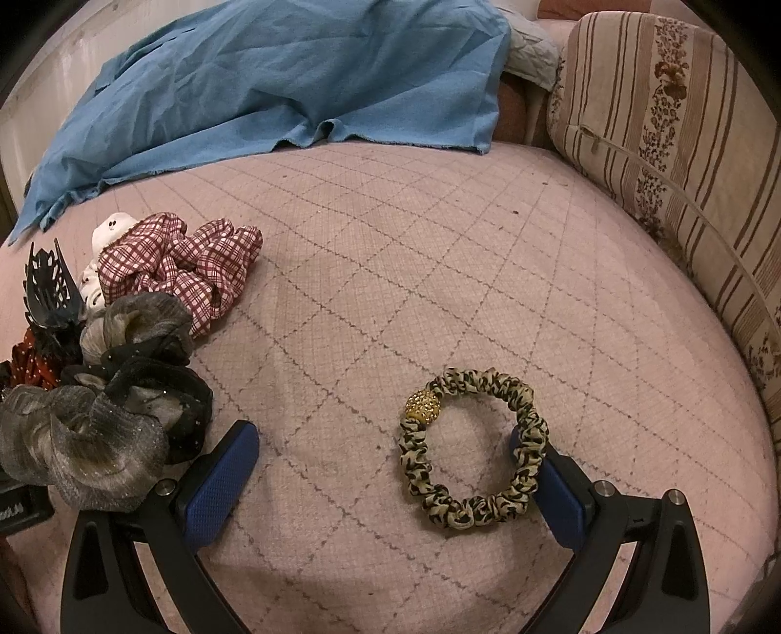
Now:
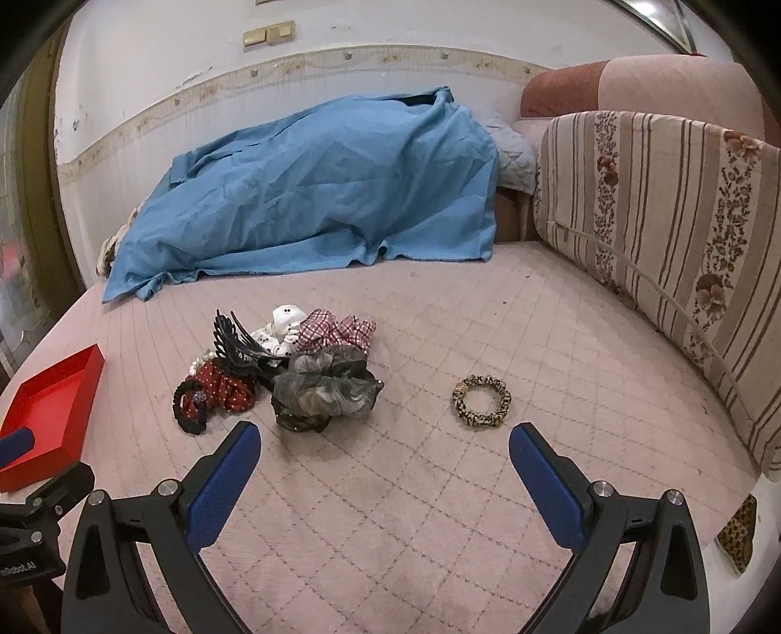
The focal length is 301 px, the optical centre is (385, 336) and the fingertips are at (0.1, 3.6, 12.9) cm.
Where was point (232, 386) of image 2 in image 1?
[37, 375]
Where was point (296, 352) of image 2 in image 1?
[103, 308]
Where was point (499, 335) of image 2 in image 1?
[512, 268]
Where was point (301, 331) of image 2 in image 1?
[101, 266]
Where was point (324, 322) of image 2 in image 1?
[148, 239]
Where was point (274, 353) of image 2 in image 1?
[89, 309]
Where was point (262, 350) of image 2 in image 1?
[76, 299]
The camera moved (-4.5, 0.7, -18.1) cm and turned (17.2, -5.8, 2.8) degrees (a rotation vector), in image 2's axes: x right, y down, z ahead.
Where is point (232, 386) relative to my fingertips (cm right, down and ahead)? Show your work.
In image 1: (37, 375)
Lens distortion: too large to triangulate
Depth ≈ 27.4 cm
Right of the camera ≈ -15.5 cm
Down from the camera ≈ 5.1 cm
Offset = (right, down, depth) - fingertips = (-15.5, 5.1, 27.4) - (0.1, 3.6, 12.9) = (-15.6, 1.5, 14.5) cm
If I closed now, would that point be between the fingertips? no
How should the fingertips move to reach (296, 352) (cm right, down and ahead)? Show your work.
In image 1: (103, 308)
Lens distortion: too large to triangulate
Depth ≈ 29.1 cm
Right of the camera ≈ -8.9 cm
Down from the camera ≈ 1.6 cm
Offset = (right, down, depth) - fingertips = (-8.9, 1.6, 29.1) - (0.1, 3.6, 12.9) = (-9.0, -2.0, 16.2) cm
If I closed now, would that point be between the fingertips? no
